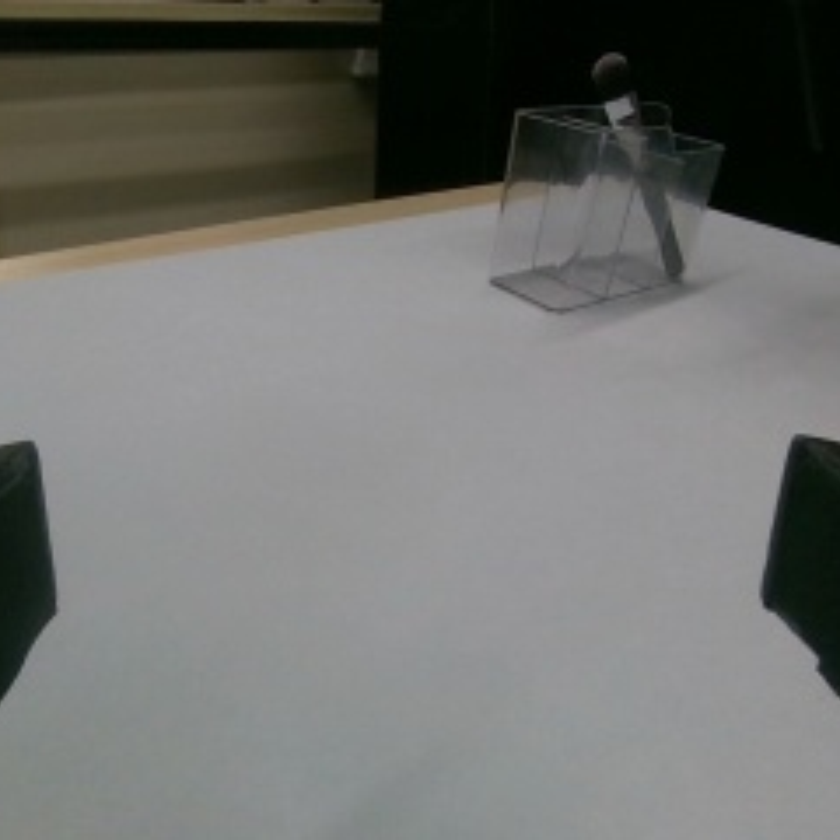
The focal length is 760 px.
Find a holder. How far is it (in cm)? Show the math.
Location: (568, 218)
Edge pixels: (590, 302), (619, 130)
Apparent size = √((619 - 590)² + (302 - 130)²) = 174 px
Physical size ≈ 9.6 cm
Depth = focal length × physical size / apparent size = 760 × 9.6 / 174 = 41.9 cm
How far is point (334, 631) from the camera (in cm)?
22.0
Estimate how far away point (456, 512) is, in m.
0.271
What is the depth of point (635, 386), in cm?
36.4
